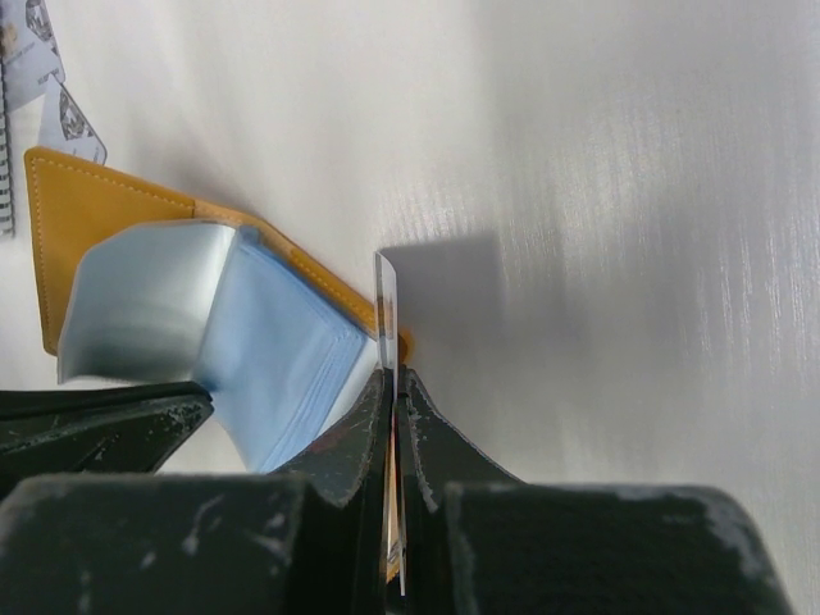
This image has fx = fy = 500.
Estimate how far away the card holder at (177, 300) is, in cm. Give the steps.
Real span ≈ 10.5 cm
Edge pixels: (78, 266), (341, 391)
Apparent span = √((341 - 78)² + (391 - 266)²) = 291 px
Distance from the camera = focal length · real span / apparent span = 500 · 10.5 / 291 = 18.0 cm
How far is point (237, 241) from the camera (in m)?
0.183
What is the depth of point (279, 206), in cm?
18.2
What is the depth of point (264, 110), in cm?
17.3
